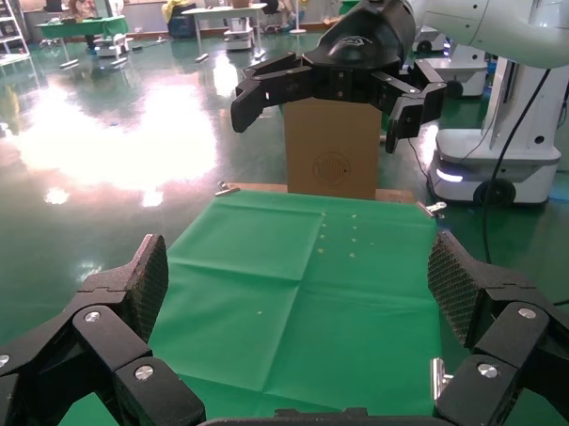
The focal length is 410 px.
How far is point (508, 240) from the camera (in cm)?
174.0
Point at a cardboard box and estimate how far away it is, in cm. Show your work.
Pixel: (332, 128)
Endpoints: (286, 144), (379, 151)
Size in the image = √((379 − 286)² + (151 − 144)²) = 93 px
Physical size ≈ 35.2 cm
Depth = focal length × physical size / size in the image = 410 × 35.2 / 93 = 155.2 cm
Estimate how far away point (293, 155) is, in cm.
158.4
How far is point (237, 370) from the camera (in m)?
0.632
